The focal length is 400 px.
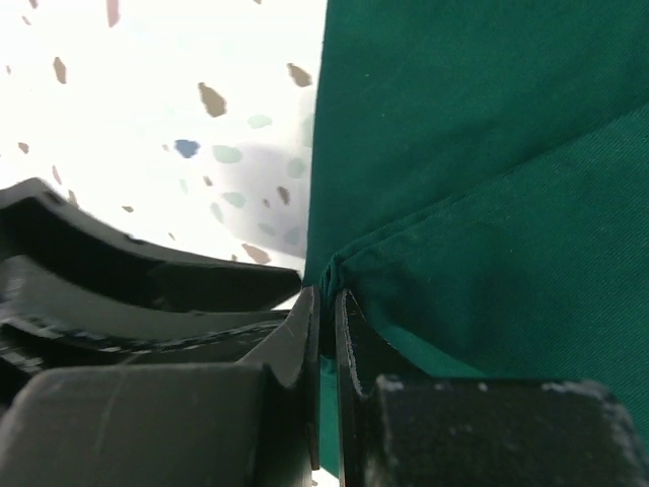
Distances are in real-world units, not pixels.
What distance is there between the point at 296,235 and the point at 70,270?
0.105 meters

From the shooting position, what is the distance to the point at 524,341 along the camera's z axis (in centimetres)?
14.0

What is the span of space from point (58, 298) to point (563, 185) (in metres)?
0.146

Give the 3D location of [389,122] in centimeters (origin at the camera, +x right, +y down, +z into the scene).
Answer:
(2.0, -4.5, 14.1)

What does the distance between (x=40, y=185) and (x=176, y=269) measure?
5.7 centimetres

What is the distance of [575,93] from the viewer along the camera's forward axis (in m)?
0.115

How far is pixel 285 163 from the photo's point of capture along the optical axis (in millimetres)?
195

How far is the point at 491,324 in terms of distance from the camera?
0.144 m

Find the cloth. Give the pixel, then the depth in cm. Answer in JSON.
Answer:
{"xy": [477, 152], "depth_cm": 13.1}

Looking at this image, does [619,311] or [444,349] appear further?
[444,349]

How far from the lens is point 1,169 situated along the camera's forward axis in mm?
369

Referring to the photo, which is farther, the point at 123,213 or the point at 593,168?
the point at 123,213

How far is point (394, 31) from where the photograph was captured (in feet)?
0.435

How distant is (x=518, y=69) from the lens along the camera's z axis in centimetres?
11.8

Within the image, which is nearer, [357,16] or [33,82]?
[357,16]

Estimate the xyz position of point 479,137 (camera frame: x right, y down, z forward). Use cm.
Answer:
(4.8, -3.7, 12.9)

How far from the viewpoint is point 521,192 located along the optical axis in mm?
127

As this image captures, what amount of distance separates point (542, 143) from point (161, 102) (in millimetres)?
192
